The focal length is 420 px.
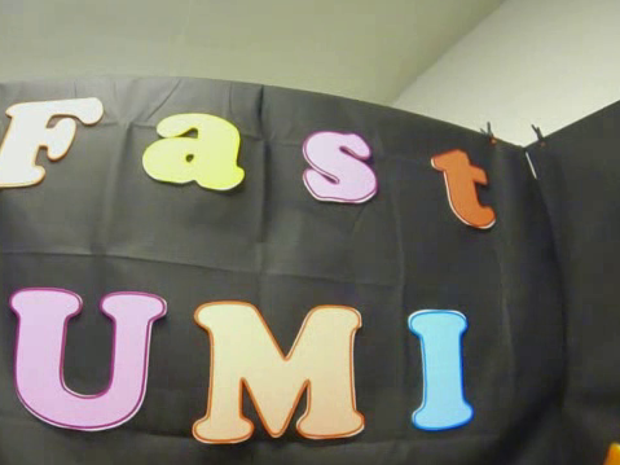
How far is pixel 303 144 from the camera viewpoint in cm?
102.1

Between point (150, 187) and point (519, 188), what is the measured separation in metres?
1.041

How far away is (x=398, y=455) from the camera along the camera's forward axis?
687mm

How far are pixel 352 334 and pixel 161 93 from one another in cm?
84.8

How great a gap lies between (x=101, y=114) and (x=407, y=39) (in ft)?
7.615

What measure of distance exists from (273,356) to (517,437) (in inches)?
25.11

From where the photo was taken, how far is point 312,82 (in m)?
2.909

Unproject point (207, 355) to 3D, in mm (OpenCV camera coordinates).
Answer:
(-177, 247, 677)

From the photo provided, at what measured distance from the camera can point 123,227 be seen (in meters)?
0.772

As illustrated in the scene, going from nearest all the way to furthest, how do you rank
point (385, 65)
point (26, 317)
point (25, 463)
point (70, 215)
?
1. point (25, 463)
2. point (26, 317)
3. point (70, 215)
4. point (385, 65)

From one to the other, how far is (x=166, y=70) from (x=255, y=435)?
2.802 meters

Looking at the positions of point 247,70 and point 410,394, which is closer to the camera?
point 410,394

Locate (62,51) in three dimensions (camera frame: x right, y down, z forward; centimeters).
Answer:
(-150.6, -154.2, 221.4)

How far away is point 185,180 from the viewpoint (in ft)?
2.873

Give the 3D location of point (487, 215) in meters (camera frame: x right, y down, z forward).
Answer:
(0.493, -0.076, 1.065)

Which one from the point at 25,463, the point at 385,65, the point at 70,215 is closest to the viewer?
the point at 25,463

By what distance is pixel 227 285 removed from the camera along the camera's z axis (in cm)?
76.3

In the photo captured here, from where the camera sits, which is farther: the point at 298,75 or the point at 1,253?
the point at 298,75

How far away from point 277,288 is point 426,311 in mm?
333

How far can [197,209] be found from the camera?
84.4 cm

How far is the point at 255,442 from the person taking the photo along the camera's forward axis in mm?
622

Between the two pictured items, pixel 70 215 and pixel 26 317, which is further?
pixel 70 215

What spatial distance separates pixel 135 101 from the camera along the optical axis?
3.234 ft
